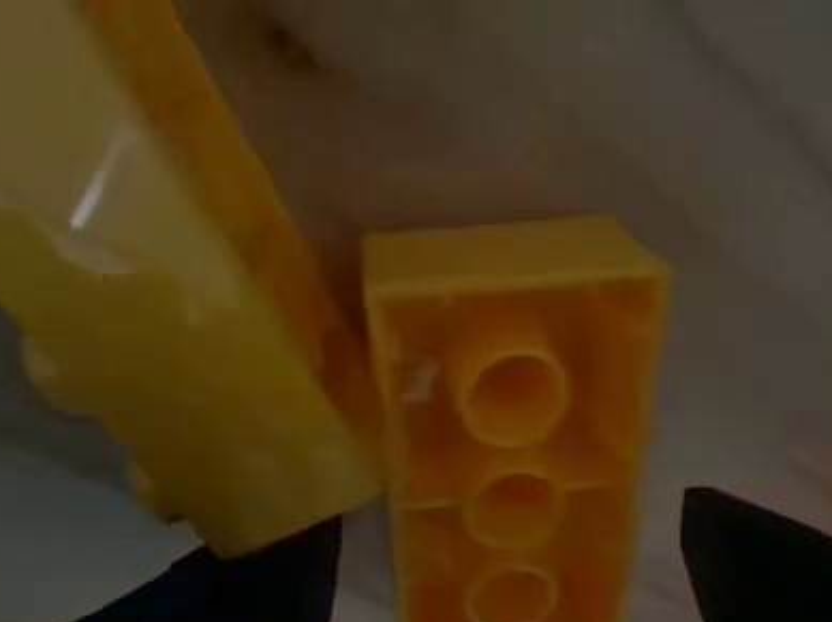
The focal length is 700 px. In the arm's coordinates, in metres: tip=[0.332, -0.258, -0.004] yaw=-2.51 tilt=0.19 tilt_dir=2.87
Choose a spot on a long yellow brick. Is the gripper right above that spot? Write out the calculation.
Long yellow brick: pixel (189, 321)
Spot straight below the gripper: (518, 505)
Offset right in the image ≈ -0.036 m
Offset up in the image ≈ 0.046 m
Image right, in the arm's axes = (cos(yaw), sin(yaw)) = (cos(-2.51), sin(-2.51)) = (-0.807, -0.590)
Image up, in the arm's axes = (-sin(yaw), cos(yaw)) = (0.590, -0.807)
Move = offset right × image right + offset up × image up = -0.036 × (-0.807, -0.590) + 0.046 × (0.590, -0.807) = (0.056, -0.016) m
New position = tip + move = (0.332, -0.258) + (0.056, -0.016) = (0.388, -0.274) m
Length of the move = √(0.056² + (-0.016)²) = 0.058 m
Lined up (within 0.02 m)? 0.058 ≥ 0.02, so no
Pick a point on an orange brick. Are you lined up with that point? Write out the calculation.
Orange brick: pixel (510, 460)
Spot straight below the gripper: (518, 505)
Offset right in the image ≈ -0.006 m
Offset up in the image ≈ 0.023 m
Image right, in the arm's axes = (cos(yaw), sin(yaw)) = (cos(-2.51), sin(-2.51)) = (-0.807, -0.590)
Image up, in the arm's axes = (-sin(yaw), cos(yaw)) = (0.590, -0.807)
Move = offset right × image right + offset up × image up = -0.006 × (-0.807, -0.590) + 0.023 × (0.590, -0.807) = (0.018, -0.015) m
New position = tip + move = (0.332, -0.258) + (0.018, -0.015) = (0.350, -0.273) m
Length of the move = √(0.018² + (-0.015)²) = 0.023 m
Lined up (within 0.02 m)? 0.023 ≥ 0.02, so no
